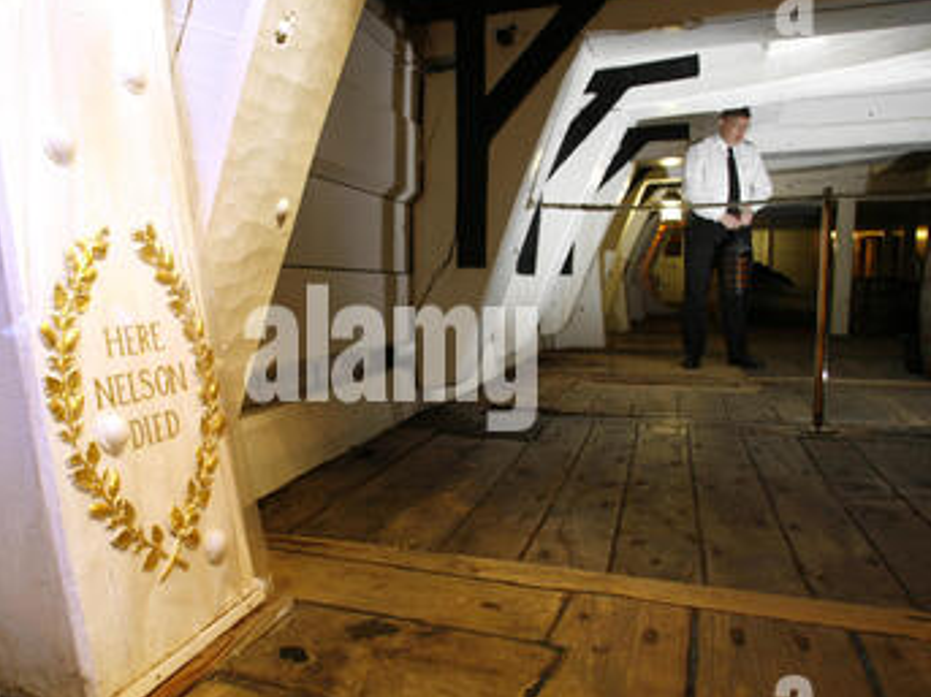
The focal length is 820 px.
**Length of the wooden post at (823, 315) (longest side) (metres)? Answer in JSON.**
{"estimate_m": 1.09}

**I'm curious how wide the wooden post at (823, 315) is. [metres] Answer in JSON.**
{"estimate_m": 0.05}

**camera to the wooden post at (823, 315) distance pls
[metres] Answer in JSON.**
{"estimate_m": 3.67}

